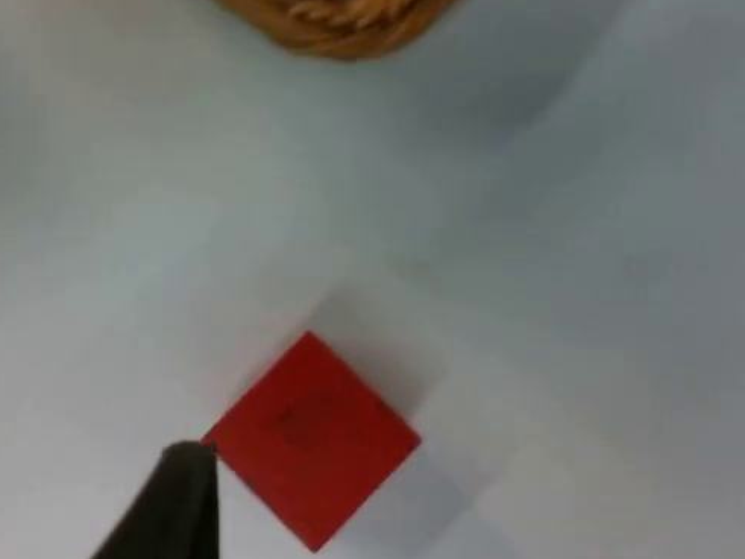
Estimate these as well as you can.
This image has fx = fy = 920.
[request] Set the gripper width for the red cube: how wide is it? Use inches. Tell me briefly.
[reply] About 1.9in.
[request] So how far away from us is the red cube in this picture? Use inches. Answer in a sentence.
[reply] I'd say 11.1in.
